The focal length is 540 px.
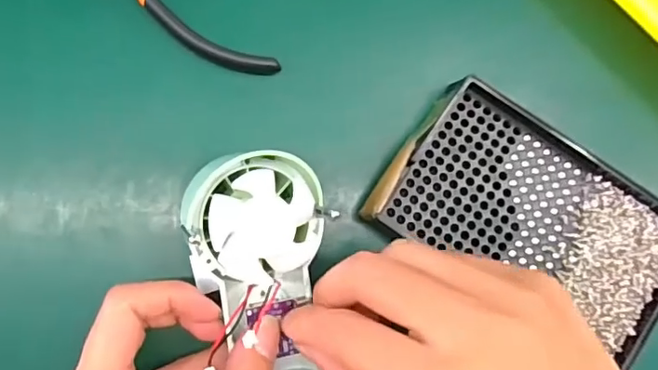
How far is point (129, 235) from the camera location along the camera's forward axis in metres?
0.27

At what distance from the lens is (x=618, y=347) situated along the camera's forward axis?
292 millimetres

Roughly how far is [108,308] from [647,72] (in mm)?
297

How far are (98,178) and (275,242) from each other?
10.6 centimetres

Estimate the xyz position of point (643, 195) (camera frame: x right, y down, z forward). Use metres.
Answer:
(0.149, 0.004, 0.295)

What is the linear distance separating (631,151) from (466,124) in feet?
0.33

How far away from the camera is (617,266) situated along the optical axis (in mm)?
295

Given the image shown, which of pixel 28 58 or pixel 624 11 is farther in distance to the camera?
pixel 624 11

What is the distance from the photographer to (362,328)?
0.21m

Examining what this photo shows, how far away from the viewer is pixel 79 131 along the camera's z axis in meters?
0.27

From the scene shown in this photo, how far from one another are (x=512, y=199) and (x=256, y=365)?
152 mm

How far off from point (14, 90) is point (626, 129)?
33.2 cm

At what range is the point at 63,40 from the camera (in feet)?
0.87

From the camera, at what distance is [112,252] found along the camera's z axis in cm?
26.6

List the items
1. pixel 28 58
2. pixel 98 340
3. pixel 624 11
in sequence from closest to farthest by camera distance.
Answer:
pixel 98 340 → pixel 28 58 → pixel 624 11

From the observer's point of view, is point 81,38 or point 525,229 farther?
point 525,229

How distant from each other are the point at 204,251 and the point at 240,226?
0.079ft

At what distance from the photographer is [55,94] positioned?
26.4cm

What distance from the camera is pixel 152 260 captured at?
0.27 metres

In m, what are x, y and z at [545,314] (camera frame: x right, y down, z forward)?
(0.073, 0.045, 0.209)

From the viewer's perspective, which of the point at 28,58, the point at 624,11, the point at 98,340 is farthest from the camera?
the point at 624,11

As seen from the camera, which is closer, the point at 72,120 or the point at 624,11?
the point at 72,120

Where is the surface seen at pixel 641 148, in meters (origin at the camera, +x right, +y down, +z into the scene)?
(0.164, -0.022, 0.324)
